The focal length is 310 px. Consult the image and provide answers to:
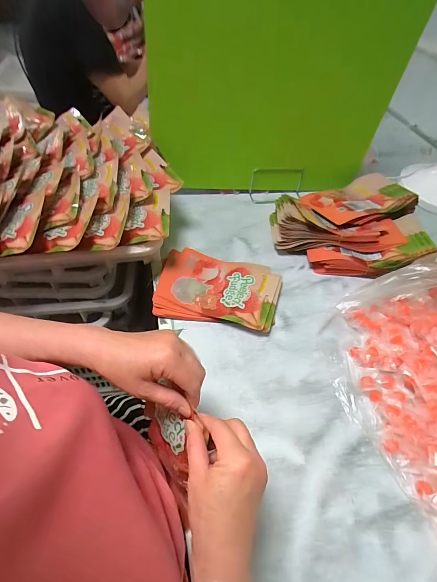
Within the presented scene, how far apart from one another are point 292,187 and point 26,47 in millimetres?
1161

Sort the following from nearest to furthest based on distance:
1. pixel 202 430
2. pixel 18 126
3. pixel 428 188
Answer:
pixel 202 430 → pixel 18 126 → pixel 428 188

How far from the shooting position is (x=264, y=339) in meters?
0.610

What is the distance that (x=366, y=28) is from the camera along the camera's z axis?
1.349 ft

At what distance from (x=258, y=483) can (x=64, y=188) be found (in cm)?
64.2

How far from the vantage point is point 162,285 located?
64.9cm

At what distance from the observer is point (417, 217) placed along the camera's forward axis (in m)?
0.882

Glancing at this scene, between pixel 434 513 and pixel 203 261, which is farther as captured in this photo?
pixel 203 261

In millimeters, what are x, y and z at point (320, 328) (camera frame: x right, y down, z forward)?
(206, 76, 633)

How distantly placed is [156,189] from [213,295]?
27.9 centimetres

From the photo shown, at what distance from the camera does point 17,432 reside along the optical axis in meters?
0.222

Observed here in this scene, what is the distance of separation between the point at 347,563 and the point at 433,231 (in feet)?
2.806

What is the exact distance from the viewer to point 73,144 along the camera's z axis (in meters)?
0.751

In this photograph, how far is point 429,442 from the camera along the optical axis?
48.3 cm

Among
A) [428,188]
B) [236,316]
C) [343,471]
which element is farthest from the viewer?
[428,188]

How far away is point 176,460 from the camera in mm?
375

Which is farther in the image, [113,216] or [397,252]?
[397,252]

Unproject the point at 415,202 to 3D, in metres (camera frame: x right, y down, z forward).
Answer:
(0.530, -0.238, 0.838)

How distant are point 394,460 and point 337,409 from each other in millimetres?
103

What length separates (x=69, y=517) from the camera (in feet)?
0.696

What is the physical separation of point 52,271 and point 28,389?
420 millimetres

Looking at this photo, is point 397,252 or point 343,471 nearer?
point 343,471

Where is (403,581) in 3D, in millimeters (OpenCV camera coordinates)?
(235, 369, 396)
